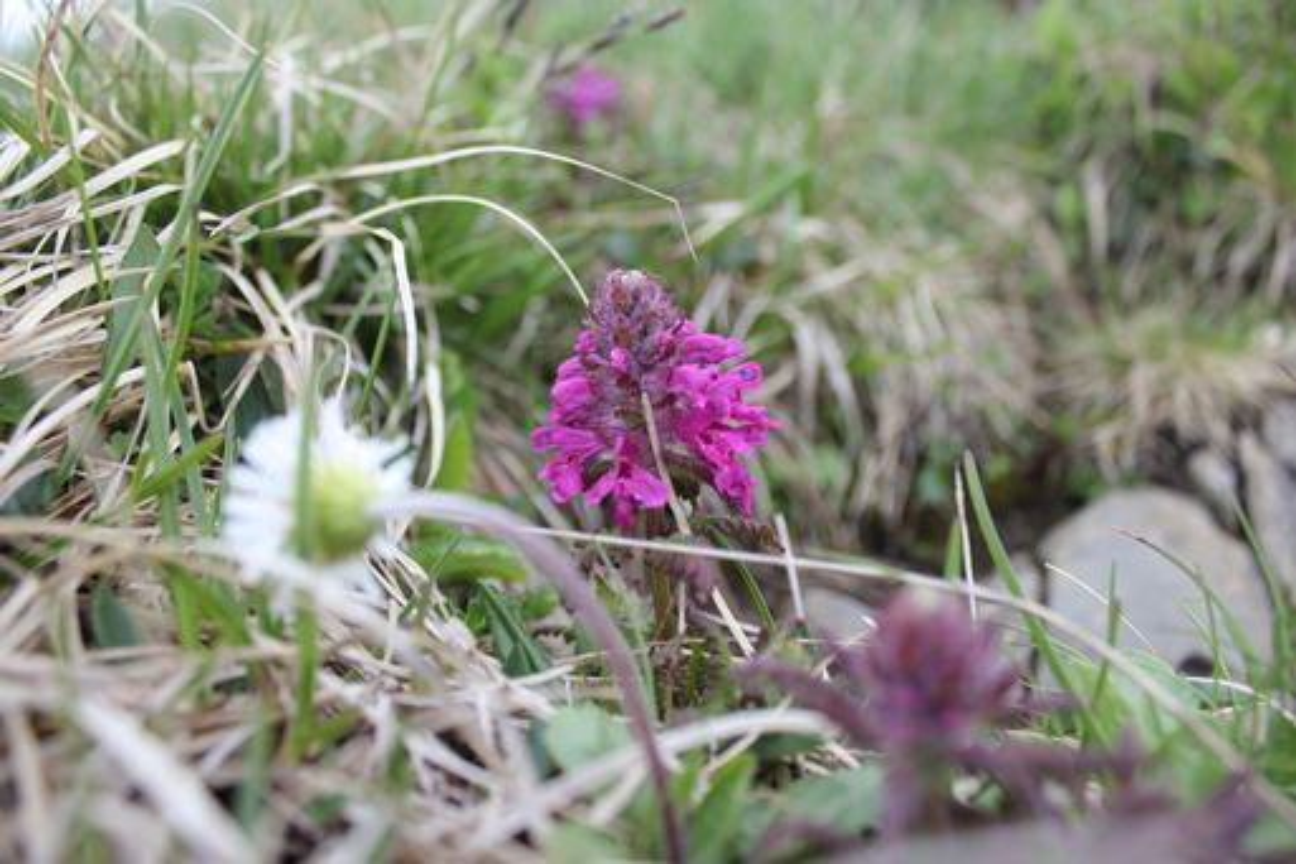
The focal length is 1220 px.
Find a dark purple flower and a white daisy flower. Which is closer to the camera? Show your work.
Dark purple flower: pixel (673, 392), depth ≈ 19.0 cm
White daisy flower: pixel (332, 498), depth ≈ 14.8 cm
Comparison: 14.8 < 19.0
Closer to the camera: white daisy flower
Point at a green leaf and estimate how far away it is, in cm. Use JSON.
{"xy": [130, 291], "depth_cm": 21.1}
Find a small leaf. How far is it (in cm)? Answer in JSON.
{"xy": [468, 559], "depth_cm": 24.6}
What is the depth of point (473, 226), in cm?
32.7
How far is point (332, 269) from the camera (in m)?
0.287
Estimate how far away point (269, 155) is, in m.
0.291
